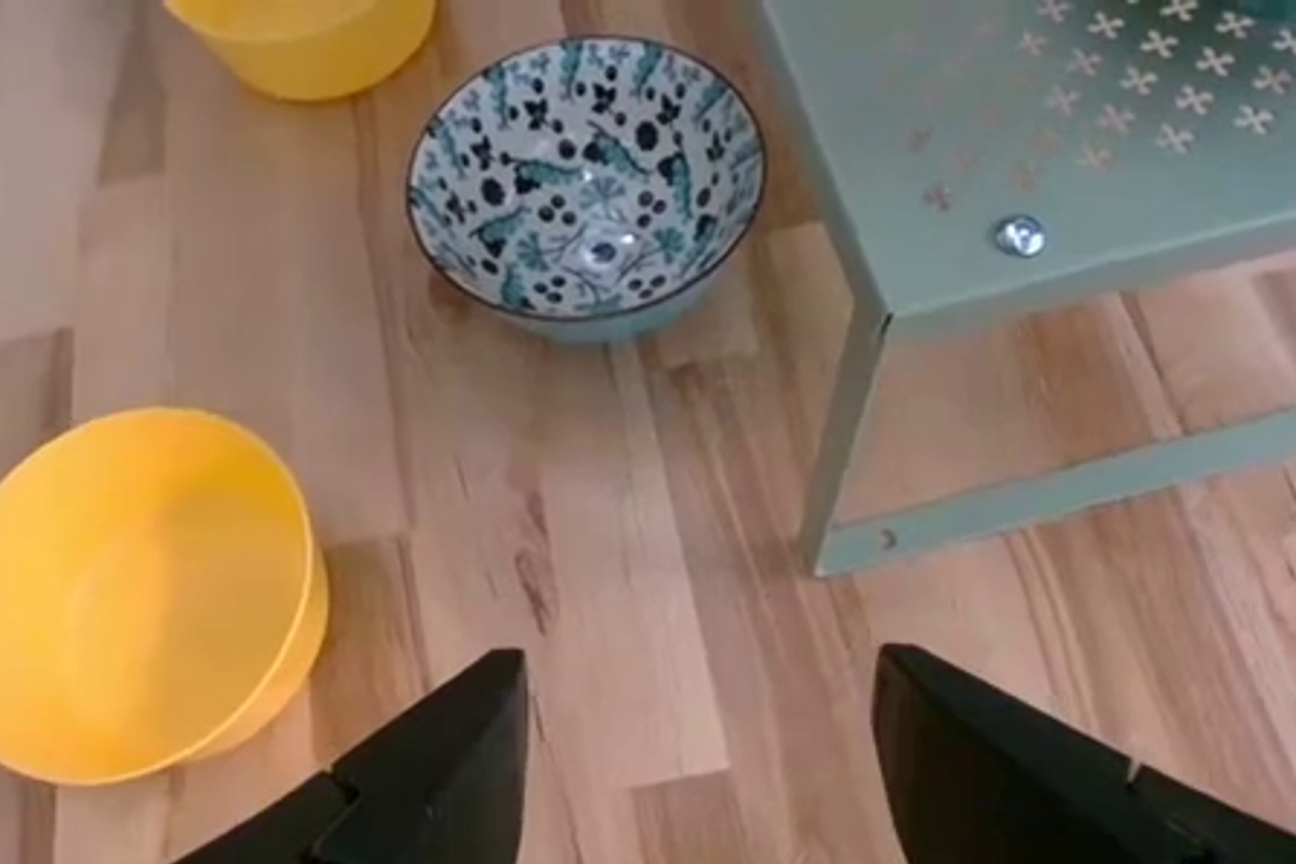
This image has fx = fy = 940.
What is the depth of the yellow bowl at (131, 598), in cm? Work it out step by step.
Real span: about 11.3 cm
Edge pixels: (77, 431), (170, 763)
Apparent span = sqrt((170 - 77)^2 + (763 - 431)^2) = 345 px
Depth = focal length * real span / apparent span = 940 * 11.3 / 345 = 30.8 cm
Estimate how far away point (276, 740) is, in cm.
31.0
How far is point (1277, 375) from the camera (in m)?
0.325
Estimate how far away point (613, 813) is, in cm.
29.2
